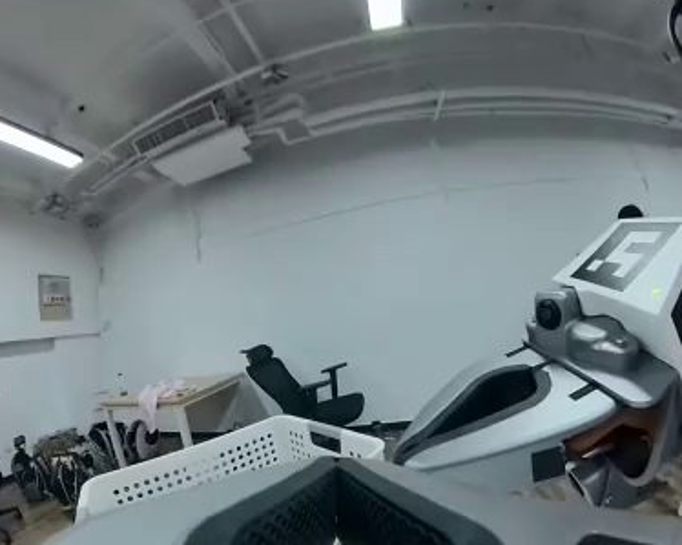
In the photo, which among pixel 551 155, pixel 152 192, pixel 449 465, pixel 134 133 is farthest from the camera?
pixel 152 192

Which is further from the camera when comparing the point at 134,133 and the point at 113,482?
the point at 134,133

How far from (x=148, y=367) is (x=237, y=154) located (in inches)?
108.97

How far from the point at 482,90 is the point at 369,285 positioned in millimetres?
2057

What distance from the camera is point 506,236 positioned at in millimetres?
2499

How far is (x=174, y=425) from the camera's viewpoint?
8.891 ft

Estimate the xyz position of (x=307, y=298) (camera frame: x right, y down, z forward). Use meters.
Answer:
(-0.336, 0.249, 2.714)

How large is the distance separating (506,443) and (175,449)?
11.425 ft

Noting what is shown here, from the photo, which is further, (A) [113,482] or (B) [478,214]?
(B) [478,214]

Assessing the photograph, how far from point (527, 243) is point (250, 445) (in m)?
2.920

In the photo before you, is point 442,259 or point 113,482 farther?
point 442,259

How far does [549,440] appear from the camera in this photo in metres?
0.086

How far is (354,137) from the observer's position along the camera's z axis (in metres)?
2.900

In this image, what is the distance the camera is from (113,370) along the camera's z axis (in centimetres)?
299.7

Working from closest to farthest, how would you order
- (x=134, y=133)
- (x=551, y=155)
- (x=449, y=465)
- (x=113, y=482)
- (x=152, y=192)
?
(x=449, y=465) → (x=113, y=482) → (x=134, y=133) → (x=551, y=155) → (x=152, y=192)

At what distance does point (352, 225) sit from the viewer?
9.042ft

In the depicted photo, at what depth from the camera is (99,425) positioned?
210.9cm

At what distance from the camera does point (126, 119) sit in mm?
2360

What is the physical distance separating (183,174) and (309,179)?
1.356 meters

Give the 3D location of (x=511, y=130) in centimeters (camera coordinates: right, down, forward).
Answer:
(181.3, -159.2, 264.2)

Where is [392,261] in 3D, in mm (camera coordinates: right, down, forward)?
(497, -111, 2640)

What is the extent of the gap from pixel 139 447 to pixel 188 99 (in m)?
3.404

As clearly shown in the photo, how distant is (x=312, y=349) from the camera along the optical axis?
2.626 m
